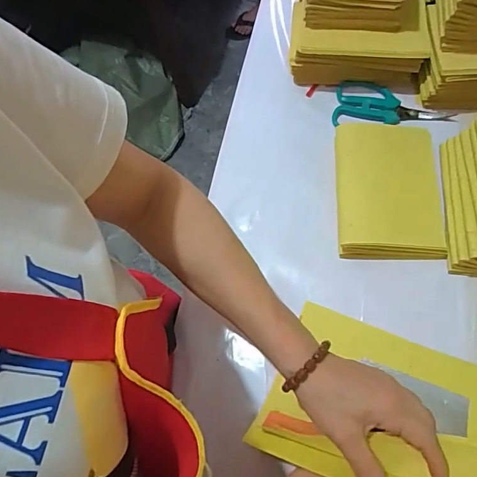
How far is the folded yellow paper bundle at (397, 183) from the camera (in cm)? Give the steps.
Edges: (390, 126), (390, 259)
True span across the view: about 15.5 cm
Span in pixels = 259 - 126 = 133 px
Focal length: about 400 px
Depth = focal length * true span / span in pixels = 400 * 15.5 / 133 = 46.6 cm
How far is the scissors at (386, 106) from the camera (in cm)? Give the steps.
Edges: (331, 118), (454, 115)
True span across the view: about 16.2 cm
Span in pixels = sqrt((454 - 331)^2 + (118 - 115)^2) = 123 px
Depth = focal length * true span / span in pixels = 400 * 16.2 / 123 = 52.7 cm
